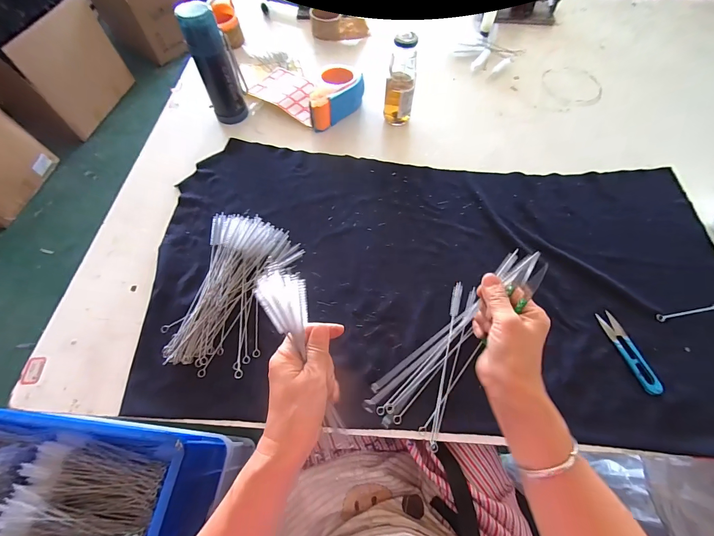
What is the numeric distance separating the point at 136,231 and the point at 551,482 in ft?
2.220

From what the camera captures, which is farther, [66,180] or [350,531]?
[66,180]

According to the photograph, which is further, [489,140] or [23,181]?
[23,181]

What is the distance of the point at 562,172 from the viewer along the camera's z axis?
639 mm

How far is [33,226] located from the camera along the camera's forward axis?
138.9 centimetres

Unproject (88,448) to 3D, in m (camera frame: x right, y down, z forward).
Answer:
(-0.510, 0.342, 0.612)

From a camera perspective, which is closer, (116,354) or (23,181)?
(116,354)

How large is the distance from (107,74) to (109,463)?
74.56 inches

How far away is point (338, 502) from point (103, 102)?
2.126 m

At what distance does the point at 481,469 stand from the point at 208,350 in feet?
1.400

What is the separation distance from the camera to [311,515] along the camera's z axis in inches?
16.27

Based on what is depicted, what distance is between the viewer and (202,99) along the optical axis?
0.759 metres

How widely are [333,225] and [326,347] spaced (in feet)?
0.993

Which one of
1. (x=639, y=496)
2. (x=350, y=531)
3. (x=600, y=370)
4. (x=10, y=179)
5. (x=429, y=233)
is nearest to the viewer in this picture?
(x=350, y=531)

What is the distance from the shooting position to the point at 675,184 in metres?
0.645

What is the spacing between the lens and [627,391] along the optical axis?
0.445m

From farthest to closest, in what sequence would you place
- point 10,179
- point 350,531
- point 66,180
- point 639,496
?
point 66,180
point 10,179
point 639,496
point 350,531

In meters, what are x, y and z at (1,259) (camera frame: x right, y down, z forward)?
(-1.467, -0.036, 1.328)

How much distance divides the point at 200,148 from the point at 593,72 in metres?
0.971

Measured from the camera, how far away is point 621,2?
3.376 ft

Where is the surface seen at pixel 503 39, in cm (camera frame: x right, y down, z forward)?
(39.5, -61.6, 86.8)

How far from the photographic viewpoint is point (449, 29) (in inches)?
35.03

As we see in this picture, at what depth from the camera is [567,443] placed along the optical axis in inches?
11.03
